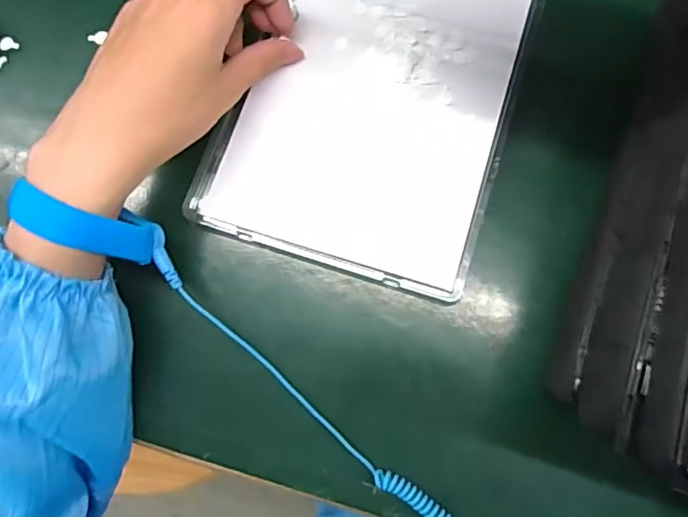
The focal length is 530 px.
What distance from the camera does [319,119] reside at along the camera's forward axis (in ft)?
1.039

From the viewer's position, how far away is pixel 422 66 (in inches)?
12.33

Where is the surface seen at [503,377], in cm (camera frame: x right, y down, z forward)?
(9.0, 6.5, 29.6)

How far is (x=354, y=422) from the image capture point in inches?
11.67

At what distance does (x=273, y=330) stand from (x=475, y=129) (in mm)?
167

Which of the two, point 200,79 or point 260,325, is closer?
point 200,79

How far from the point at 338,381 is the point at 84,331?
0.129 m

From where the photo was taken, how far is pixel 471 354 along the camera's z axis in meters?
0.299

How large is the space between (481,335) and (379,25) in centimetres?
20.0

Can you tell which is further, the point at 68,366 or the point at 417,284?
the point at 417,284

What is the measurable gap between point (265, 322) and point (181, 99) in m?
0.130

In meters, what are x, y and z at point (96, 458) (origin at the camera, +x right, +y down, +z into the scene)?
(-0.124, 0.099, 0.292)

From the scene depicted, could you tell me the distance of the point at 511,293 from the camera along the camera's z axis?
30.1 centimetres

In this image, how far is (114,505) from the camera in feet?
3.027

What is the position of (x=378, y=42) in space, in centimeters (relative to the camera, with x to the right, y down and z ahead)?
(2.2, -13.6, 31.8)

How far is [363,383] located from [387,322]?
35 mm

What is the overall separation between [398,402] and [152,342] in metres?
0.142

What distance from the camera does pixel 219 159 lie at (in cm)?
32.1

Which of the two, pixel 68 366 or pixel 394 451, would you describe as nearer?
pixel 68 366

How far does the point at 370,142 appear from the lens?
0.314 metres

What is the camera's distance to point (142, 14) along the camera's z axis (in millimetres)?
259
